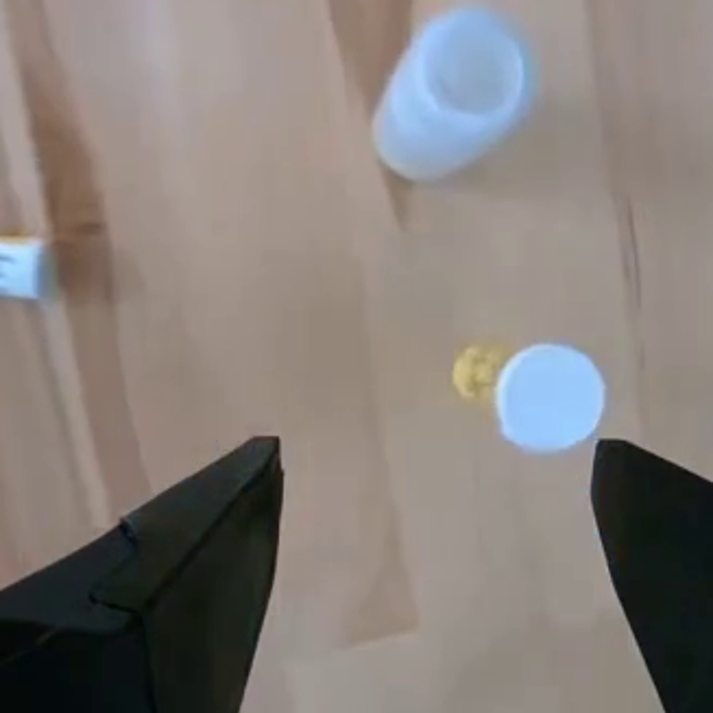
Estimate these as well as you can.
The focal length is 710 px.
Operator: How far left/right must the TCP travel to sit in line with the white cap near (550, 389)? No need to be exact.
Robot: right by 3cm
Operator: What is the depth value of the white bottle near (463, 83)? No need to be exact.
Robot: approximately 16cm
Operator: With a tolerance of 3cm, is the gripper pointed at the white bottle near (463, 83)? Answer yes or no.
Robot: no
